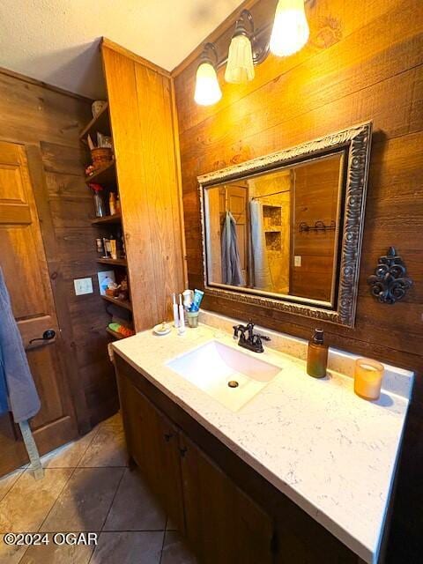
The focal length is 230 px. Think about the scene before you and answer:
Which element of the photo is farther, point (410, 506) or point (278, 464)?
point (410, 506)

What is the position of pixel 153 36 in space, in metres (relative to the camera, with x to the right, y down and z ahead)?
(-0.26, -1.12, 1.06)

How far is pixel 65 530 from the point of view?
116 cm

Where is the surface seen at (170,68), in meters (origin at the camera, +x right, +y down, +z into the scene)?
(-0.22, -1.17, 1.28)

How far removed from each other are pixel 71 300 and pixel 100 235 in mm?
495

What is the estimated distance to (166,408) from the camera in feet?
3.07

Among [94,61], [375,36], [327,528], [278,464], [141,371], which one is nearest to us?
[327,528]

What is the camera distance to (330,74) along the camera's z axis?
768 millimetres

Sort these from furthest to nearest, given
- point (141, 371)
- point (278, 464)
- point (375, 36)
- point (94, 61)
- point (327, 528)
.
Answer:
point (94, 61), point (141, 371), point (375, 36), point (278, 464), point (327, 528)

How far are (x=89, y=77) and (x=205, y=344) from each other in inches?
64.0

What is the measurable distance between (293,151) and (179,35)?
0.80 meters

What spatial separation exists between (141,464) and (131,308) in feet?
2.78

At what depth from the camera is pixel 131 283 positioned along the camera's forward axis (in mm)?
1304

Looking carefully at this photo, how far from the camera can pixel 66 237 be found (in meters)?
1.53

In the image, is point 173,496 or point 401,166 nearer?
point 401,166

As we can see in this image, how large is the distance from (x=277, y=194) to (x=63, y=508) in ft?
6.40

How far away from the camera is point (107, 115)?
1.30m

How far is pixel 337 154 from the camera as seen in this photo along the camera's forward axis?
2.54ft

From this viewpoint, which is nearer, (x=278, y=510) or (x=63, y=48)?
(x=278, y=510)

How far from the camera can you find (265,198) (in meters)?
1.03

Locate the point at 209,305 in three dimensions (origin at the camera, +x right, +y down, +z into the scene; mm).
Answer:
(-13, 141, 1402)

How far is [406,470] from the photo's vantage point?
78 centimetres

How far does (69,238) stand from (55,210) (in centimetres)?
18
